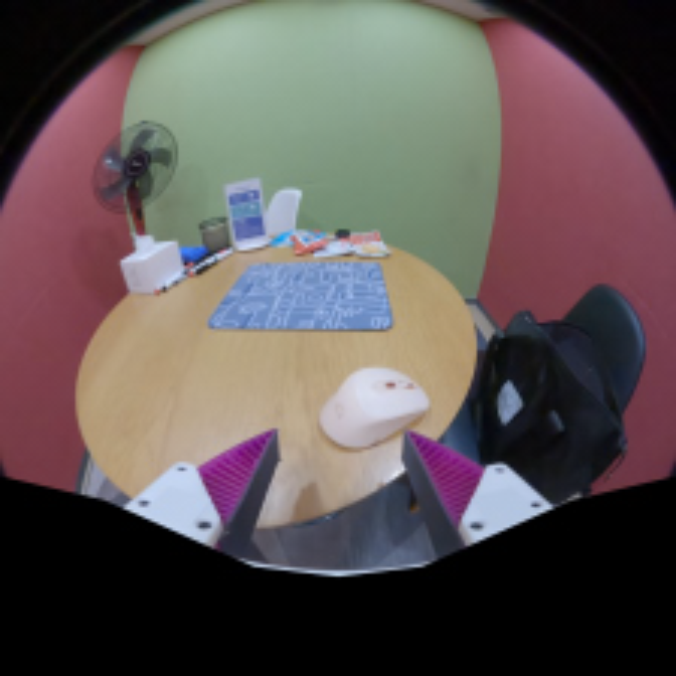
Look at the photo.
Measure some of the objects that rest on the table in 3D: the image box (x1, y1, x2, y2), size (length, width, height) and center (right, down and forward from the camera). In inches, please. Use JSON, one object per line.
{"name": "white computer mouse", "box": [320, 368, 429, 447], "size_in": [4.0, 2.3, 1.7], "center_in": [1.4, 2.6, 9.9]}

